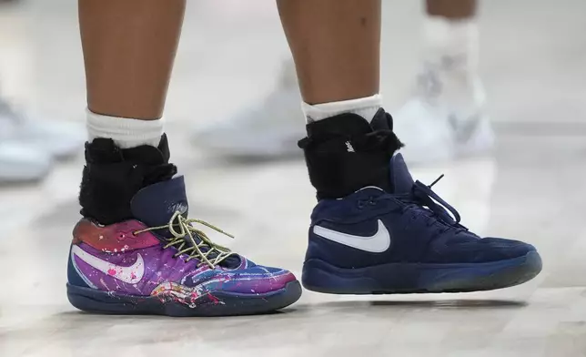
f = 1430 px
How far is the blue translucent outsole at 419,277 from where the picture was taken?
176.3 cm
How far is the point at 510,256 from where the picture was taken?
172.4 cm
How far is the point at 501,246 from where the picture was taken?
173.6 cm
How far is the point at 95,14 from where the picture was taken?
172.6 cm
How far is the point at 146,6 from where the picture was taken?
171.9 cm
